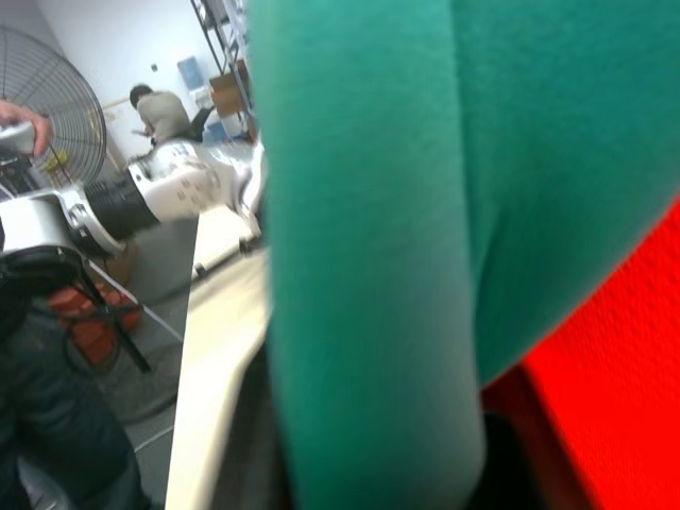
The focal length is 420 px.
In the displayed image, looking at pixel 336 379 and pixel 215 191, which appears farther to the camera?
pixel 215 191

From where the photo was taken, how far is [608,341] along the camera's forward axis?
0.385ft

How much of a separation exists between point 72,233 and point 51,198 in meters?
0.04

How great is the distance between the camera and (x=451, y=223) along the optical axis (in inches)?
2.19

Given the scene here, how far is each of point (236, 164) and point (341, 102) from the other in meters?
0.35

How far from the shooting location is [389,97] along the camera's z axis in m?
0.05

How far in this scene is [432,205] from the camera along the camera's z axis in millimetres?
55

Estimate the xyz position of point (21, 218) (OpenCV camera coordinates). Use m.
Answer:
(-0.242, -0.028, 0.321)

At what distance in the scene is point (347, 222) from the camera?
0.178ft

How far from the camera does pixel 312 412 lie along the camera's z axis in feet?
0.18

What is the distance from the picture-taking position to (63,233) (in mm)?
336

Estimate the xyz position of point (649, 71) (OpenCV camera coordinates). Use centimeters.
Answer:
(4.2, -2.4, 5.5)

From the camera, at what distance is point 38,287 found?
1.100 ft

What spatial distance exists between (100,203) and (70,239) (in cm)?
3.7

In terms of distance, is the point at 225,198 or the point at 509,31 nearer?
the point at 509,31

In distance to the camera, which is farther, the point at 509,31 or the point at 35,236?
the point at 35,236

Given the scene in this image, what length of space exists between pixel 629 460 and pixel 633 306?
0.213 ft
